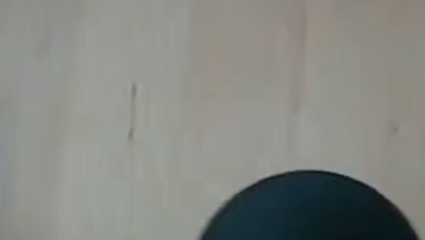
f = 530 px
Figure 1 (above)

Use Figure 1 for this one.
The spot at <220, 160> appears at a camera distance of 8.1 in.
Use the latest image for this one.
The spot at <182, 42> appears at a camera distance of 8.7 in.
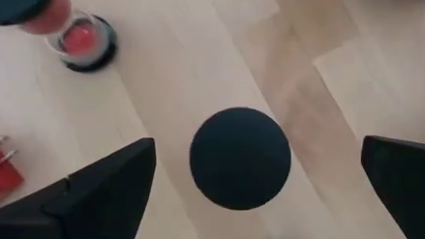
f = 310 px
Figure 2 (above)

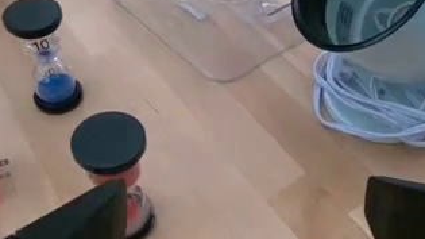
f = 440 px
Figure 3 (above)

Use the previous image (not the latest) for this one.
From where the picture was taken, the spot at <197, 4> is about 9.9 in away.
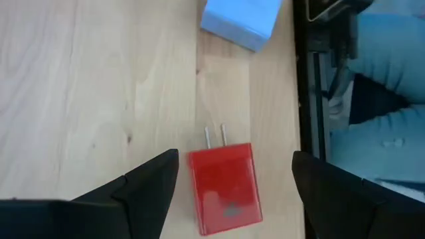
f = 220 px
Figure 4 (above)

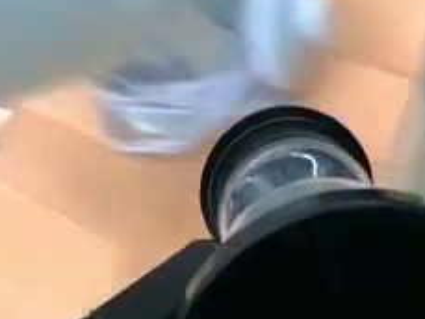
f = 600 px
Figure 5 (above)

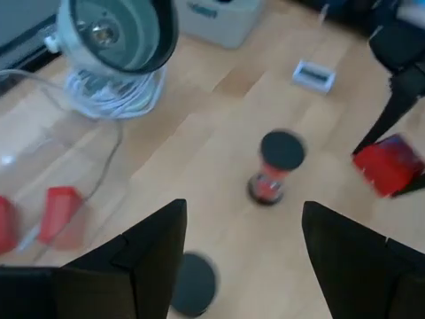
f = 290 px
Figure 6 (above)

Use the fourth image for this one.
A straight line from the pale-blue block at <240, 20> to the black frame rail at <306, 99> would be 3.7 in long.
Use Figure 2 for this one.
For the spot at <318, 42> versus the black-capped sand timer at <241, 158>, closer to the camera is the black-capped sand timer at <241, 158>.
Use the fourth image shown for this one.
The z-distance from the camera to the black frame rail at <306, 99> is 7.8 in.
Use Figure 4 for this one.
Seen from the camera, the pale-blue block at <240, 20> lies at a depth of 6.5 in.
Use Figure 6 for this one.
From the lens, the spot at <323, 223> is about 3.4 in away.
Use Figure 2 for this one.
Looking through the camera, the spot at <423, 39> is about 9.4 in away.
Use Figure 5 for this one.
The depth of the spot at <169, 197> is 13.1 in.
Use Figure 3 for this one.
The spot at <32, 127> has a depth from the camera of 15.9 in.
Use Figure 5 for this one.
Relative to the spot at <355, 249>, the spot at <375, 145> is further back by 9.0 in.
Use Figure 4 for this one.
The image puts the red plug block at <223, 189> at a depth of 5.6 in.
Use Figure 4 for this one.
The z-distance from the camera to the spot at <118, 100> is 6.4 in.
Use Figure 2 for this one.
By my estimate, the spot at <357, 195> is 9.2 in from the camera.
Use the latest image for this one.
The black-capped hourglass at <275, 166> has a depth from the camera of 10.8 in.
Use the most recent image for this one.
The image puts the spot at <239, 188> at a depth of 14.5 in.
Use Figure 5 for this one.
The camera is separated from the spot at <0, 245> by 14.5 in.
